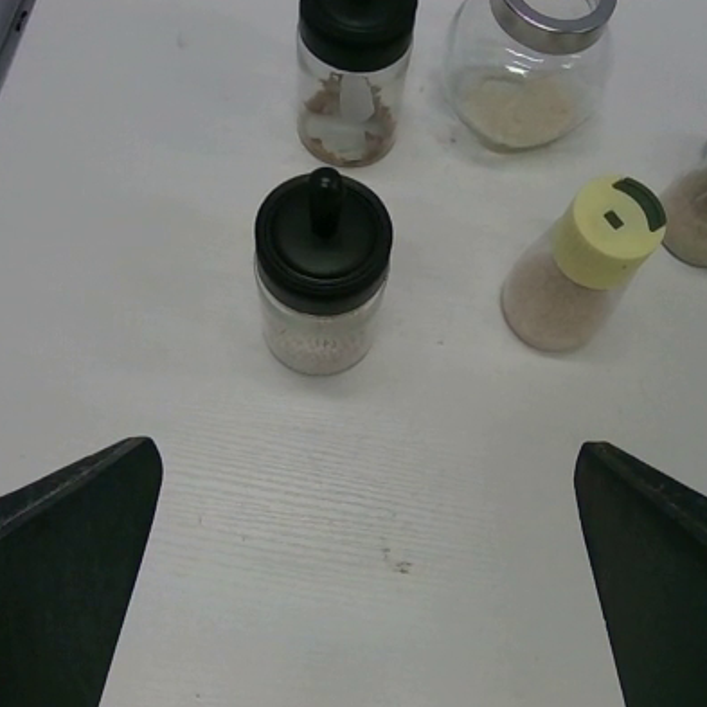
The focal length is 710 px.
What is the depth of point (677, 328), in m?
0.435
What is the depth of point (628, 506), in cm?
11.7
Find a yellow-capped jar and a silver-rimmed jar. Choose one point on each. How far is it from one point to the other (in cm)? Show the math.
Yellow-capped jar: at (567, 281), depth ≈ 35.4 cm
Silver-rimmed jar: at (528, 56), depth ≈ 38.7 cm
Offset across the image ≈ 13.0 cm
Depth offset = 38.7 - 35.4 = 3.3 cm
Total distance = √(offset across the image² + depth offset²) = √(13.0² + 3.3²) = 13.4 cm
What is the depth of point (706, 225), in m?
0.420
